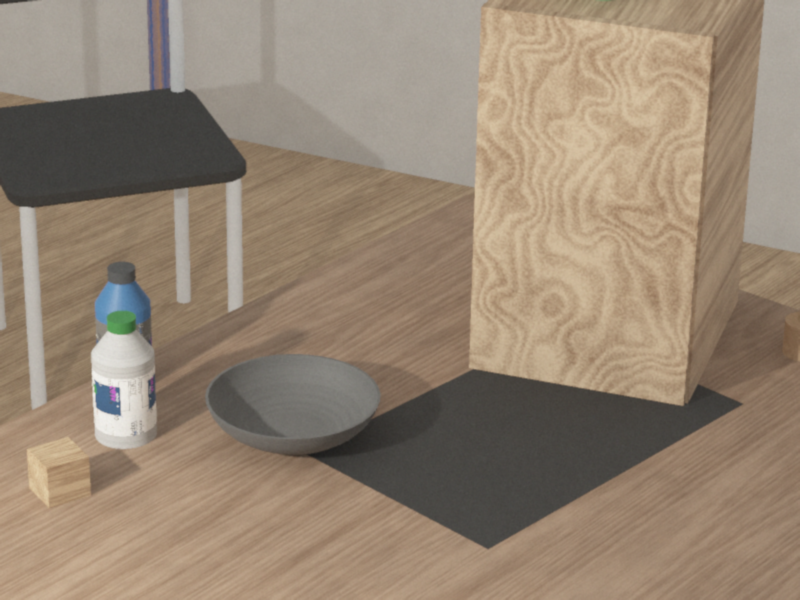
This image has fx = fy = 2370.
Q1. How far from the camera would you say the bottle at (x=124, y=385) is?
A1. 2.43 m

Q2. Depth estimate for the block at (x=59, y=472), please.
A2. 2.35 m

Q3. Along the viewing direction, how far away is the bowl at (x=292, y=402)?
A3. 2.54 m

